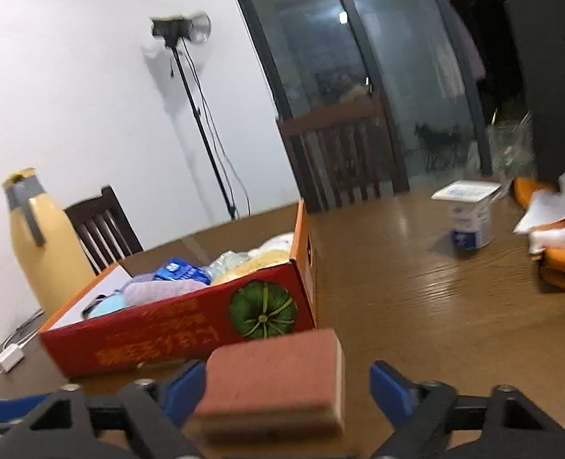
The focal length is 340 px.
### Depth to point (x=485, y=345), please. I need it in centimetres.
19.6 centimetres.

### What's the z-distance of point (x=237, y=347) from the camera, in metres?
0.237 metres.

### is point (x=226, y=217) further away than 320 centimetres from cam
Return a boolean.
False

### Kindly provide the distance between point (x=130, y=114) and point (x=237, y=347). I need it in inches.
63.0 inches.

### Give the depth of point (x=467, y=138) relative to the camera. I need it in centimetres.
185.8 centimetres.

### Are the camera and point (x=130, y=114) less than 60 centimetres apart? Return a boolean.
False

